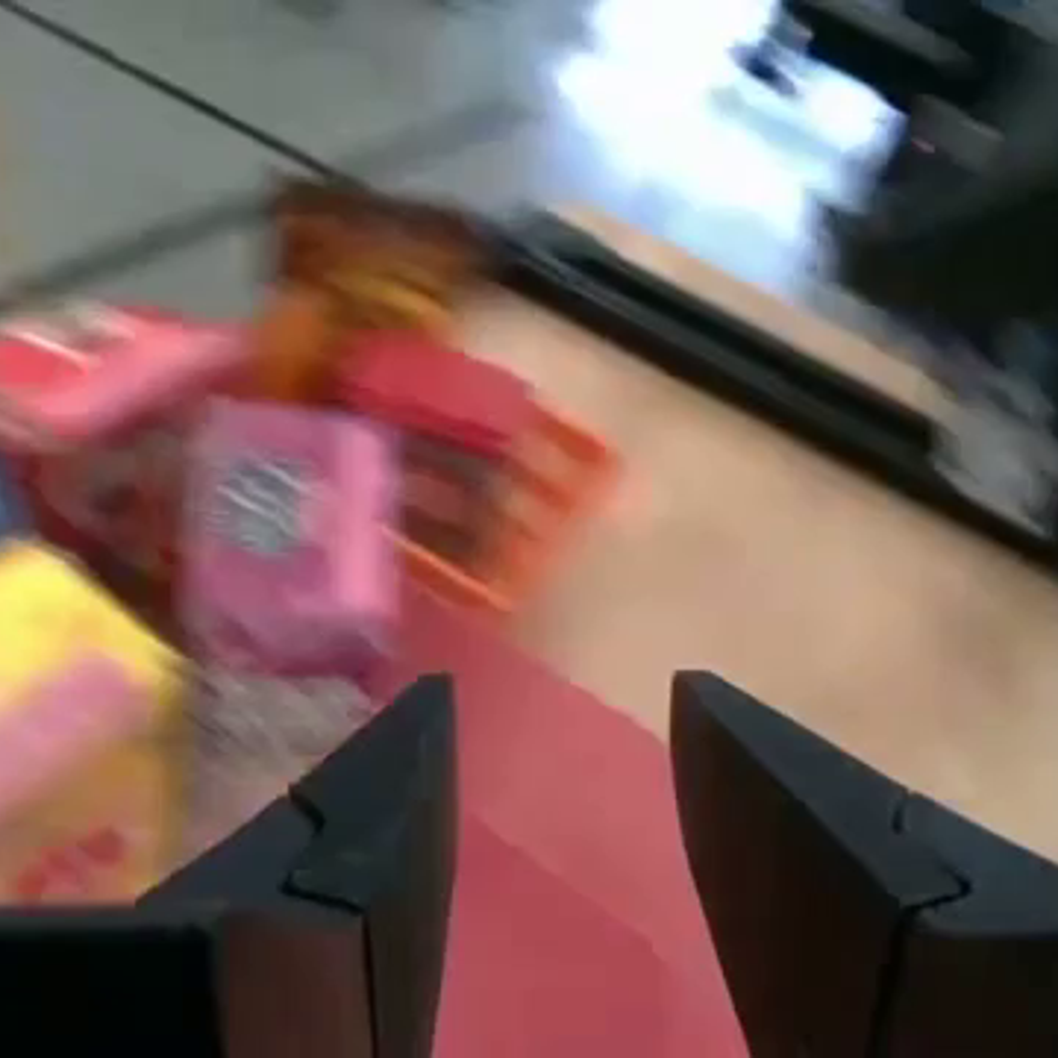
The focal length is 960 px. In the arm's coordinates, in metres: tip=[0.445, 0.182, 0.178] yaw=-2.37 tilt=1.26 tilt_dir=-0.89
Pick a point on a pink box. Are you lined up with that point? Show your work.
Pink box: at (292, 559)
Where the gripper would land if lowered straight down: below the picture
Offset right in the picture ≈ -0.034 m
Offset up in the picture ≈ 0.071 m
Picture right, in the arm's axes = (cos(yaw), sin(yaw)) = (cos(-2.37), sin(-2.37)) = (-0.717, -0.697)
Picture up, in the arm's axes = (-sin(yaw), cos(yaw)) = (0.697, -0.717)
Move = offset right · picture right + offset up · picture up = -0.034 · (-0.717, -0.697) + 0.071 · (0.697, -0.717) = (0.074, -0.027) m
Target = tip + move = (0.445, 0.182) + (0.074, -0.027) = (0.519, 0.155) m
Distance to move = √(0.074² + (-0.027)²) = 0.079 m
Lined up (within 0.02 m)? 0.079 ≥ 0.02, so no
